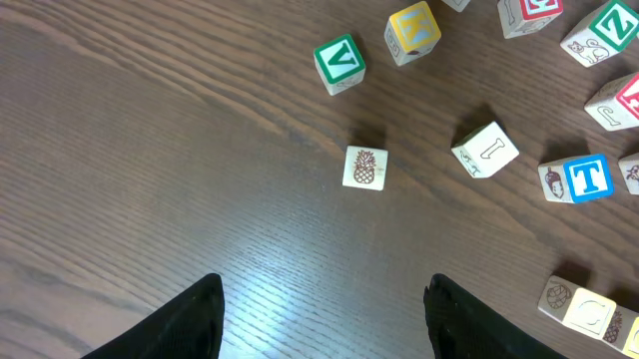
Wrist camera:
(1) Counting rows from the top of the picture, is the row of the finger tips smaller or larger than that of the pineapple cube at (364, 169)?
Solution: larger
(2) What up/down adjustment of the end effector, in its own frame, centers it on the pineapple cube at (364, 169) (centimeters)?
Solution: down by 2.5 centimeters
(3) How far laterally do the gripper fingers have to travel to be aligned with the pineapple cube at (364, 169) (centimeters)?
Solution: right by 3.2 centimeters
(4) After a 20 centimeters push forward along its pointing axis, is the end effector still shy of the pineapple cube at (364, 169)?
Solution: no
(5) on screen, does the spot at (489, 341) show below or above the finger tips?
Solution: below
